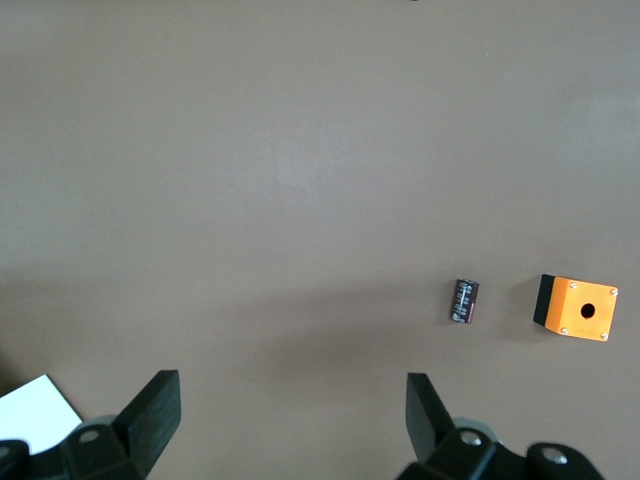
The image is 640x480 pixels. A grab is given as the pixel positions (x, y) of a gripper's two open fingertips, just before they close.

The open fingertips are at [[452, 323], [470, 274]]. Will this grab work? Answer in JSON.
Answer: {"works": true}

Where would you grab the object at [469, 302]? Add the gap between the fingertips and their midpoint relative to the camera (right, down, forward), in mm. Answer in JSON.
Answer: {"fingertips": [[447, 296], [476, 302]], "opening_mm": 46, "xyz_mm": [211, 88, 584]}

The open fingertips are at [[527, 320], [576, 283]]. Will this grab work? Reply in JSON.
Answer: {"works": false, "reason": "finger_hits_object"}

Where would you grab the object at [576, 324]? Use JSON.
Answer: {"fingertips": [[545, 331], [558, 272]]}

